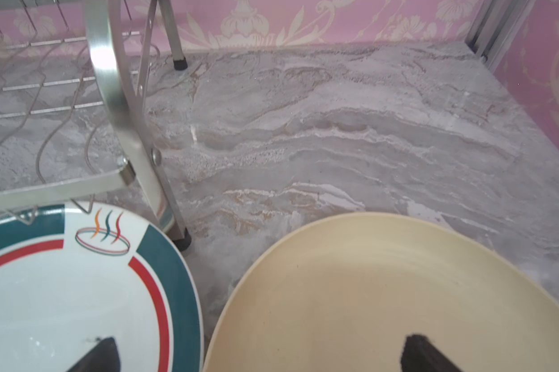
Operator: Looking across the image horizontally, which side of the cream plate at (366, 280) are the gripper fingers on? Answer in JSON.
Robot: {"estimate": "left"}
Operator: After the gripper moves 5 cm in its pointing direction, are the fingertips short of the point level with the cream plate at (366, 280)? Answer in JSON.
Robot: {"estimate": true}
